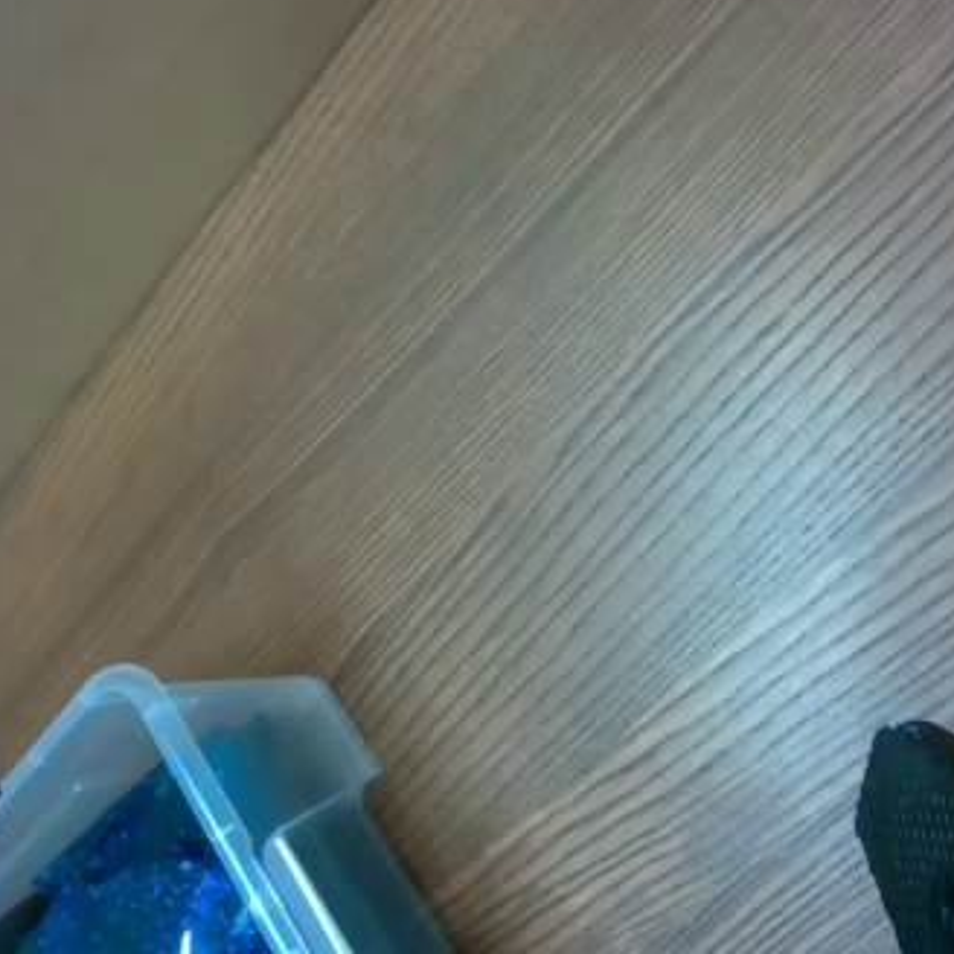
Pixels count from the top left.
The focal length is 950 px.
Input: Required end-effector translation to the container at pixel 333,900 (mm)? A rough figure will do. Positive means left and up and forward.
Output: +40, -270, +201
